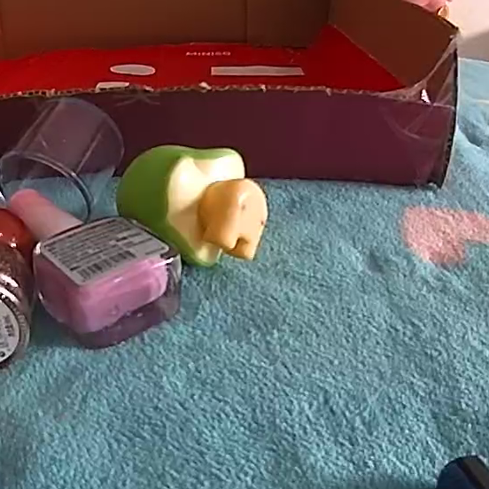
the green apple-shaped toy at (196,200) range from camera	15.6 centimetres
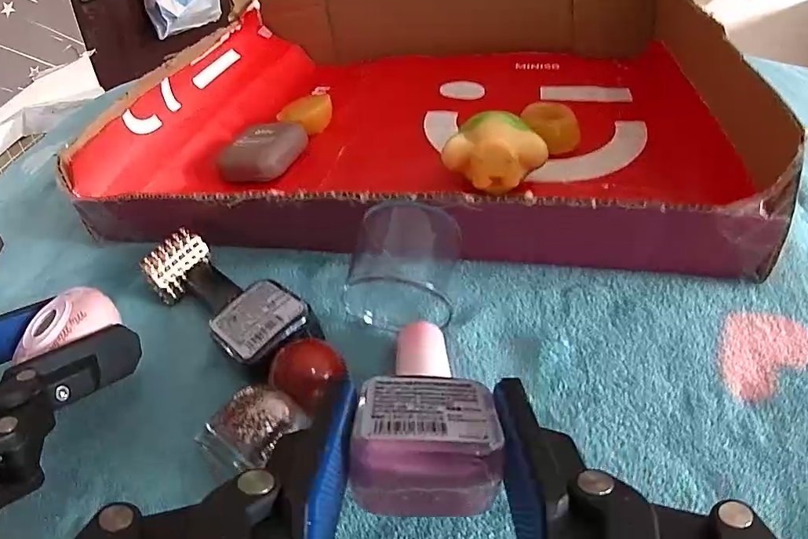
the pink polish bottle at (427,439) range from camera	9.9 centimetres
